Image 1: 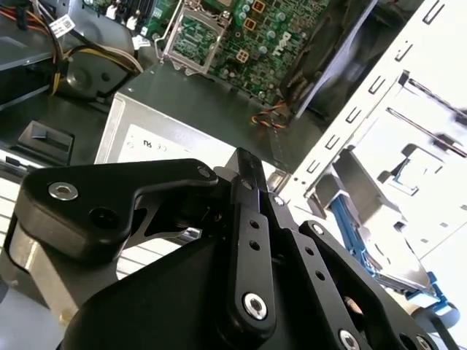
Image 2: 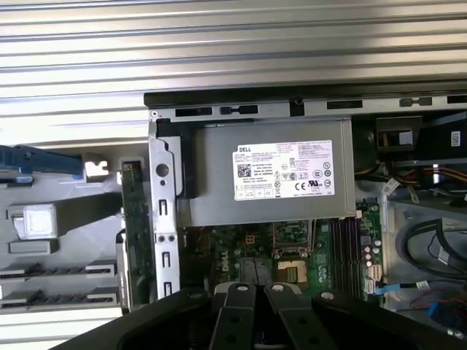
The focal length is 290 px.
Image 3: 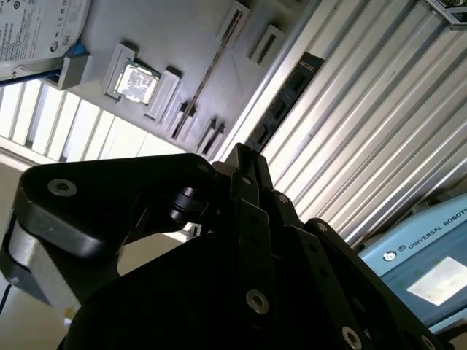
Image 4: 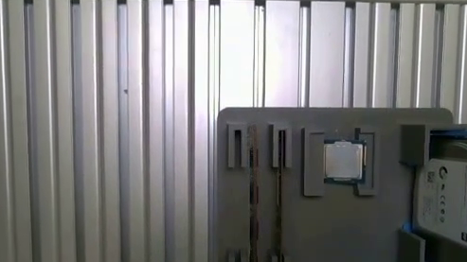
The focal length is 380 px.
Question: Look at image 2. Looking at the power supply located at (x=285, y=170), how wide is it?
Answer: About 7.6 centimeters.

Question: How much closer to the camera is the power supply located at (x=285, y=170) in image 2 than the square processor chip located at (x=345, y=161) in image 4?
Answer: 9.2 centimeters.

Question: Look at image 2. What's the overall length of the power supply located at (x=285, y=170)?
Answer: About 12.1 centimeters.

